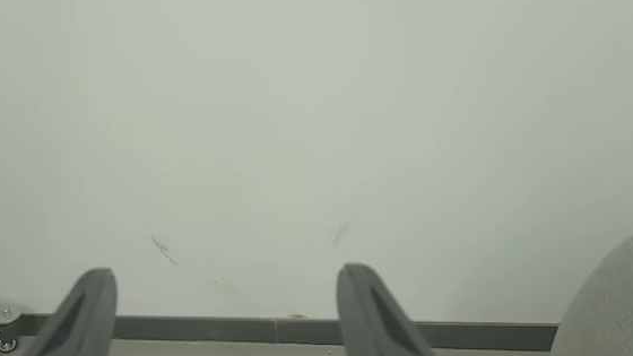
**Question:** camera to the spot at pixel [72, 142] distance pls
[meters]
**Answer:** The depth is 0.773 meters.

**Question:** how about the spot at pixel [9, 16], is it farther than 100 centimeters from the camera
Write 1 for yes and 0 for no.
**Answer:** 0

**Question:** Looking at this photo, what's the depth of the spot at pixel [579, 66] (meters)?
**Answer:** 0.698 meters or so.

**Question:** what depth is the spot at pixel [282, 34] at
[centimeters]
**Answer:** It's roughly 69.9 centimeters from the lens.

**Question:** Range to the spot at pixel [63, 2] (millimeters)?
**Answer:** It's roughly 696 millimeters from the lens.

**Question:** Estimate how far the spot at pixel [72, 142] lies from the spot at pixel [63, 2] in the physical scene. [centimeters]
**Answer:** 18.9 centimeters

